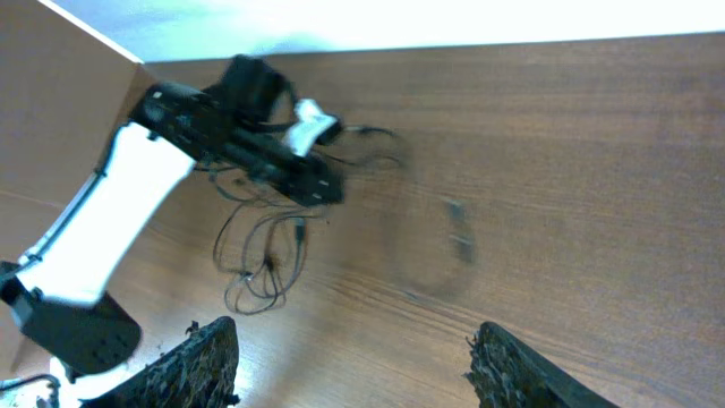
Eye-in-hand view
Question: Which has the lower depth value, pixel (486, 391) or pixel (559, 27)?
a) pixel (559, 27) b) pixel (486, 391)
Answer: b

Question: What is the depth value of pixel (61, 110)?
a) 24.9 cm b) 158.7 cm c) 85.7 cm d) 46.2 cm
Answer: c

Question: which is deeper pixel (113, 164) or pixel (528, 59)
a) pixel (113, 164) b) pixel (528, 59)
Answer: b

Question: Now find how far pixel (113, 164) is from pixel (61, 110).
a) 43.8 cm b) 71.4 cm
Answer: b

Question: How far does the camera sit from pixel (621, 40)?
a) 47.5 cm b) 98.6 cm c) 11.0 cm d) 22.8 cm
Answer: a

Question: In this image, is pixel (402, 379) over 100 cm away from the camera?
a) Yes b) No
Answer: b

